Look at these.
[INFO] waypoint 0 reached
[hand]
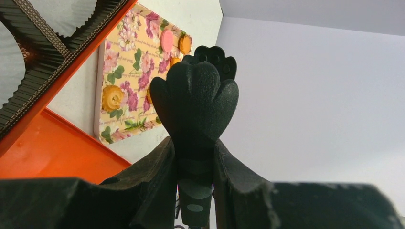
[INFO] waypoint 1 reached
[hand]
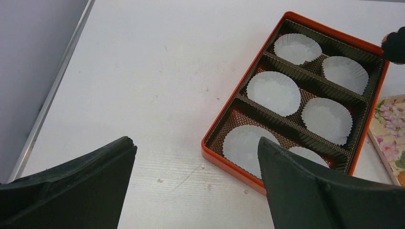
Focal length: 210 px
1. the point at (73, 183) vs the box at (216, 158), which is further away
box at (216, 158)
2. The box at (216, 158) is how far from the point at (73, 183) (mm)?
233
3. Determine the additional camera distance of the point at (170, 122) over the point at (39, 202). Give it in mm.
305
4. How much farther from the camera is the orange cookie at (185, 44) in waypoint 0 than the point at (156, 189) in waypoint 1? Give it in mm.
165
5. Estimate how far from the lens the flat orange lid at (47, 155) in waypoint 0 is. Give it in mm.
238
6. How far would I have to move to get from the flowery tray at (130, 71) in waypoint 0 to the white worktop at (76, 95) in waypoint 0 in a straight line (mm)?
102
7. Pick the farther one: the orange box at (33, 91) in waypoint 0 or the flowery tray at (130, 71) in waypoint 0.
flowery tray
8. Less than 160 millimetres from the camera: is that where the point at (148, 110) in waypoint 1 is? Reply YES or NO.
NO
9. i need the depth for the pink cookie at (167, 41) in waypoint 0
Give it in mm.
422
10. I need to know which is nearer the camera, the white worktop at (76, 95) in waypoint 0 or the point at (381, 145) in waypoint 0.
white worktop at (76, 95) in waypoint 0
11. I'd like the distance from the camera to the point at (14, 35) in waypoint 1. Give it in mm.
354
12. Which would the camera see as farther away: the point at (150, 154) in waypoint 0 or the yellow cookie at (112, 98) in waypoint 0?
yellow cookie at (112, 98) in waypoint 0
